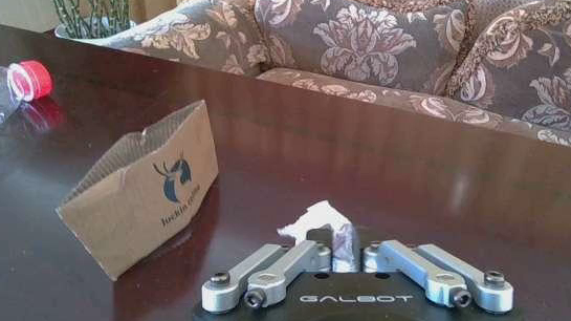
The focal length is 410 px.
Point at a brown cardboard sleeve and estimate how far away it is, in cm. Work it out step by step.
Position in the image: (144, 187)
Opposite edges: (117, 142), (186, 225)
Size in pixels = sqrt((186 - 117)^2 + (225 - 142)^2) = 108 px
Real size: about 6.2 cm
Depth = focal length * real size / size in pixels = 410 * 6.2 / 108 = 23.5 cm
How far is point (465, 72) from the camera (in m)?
1.225
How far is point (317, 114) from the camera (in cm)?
36.5
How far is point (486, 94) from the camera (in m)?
1.194
